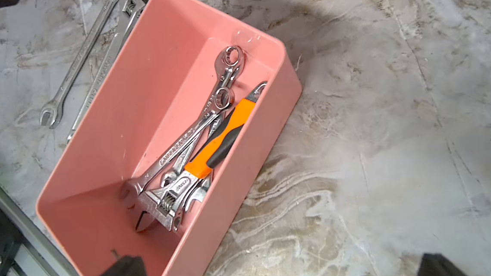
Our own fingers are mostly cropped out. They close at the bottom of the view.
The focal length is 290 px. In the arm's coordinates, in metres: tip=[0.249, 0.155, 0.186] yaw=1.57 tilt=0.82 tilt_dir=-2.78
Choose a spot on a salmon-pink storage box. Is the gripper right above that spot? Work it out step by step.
Salmon-pink storage box: pixel (155, 90)
Where the gripper would land: (356, 225)
Gap right in the image ≈ -0.201 m
Gap up in the image ≈ 0.124 m
Image right, in the arm's axes = (cos(yaw), sin(yaw)) = (cos(1.57), sin(1.57)) = (0.001, 1.000)
Image up, in the arm's axes = (-sin(yaw), cos(yaw)) = (-1.000, 0.001)
Move = gap right × image right + gap up × image up = -0.201 × (0.001, 1.000) + 0.124 × (-1.000, 0.001) = (-0.124, -0.201) m
Target = tip + move = (0.249, 0.155) + (-0.124, -0.201) = (0.125, -0.046) m
Distance to move = √((-0.124)² + (-0.201)²) = 0.236 m
Lined up (within 0.02 m)? 0.236 ≥ 0.02, so no
